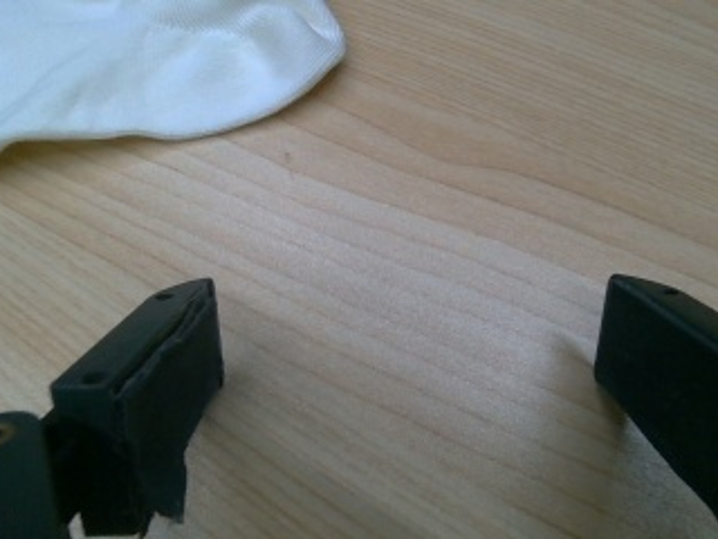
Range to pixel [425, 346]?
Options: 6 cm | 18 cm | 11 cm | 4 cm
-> 11 cm
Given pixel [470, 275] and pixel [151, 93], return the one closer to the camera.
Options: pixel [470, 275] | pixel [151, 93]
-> pixel [470, 275]
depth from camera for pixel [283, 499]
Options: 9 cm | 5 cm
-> 9 cm
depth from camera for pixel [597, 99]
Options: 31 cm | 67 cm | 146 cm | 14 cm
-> 14 cm
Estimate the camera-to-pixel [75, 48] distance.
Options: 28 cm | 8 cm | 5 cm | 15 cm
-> 15 cm
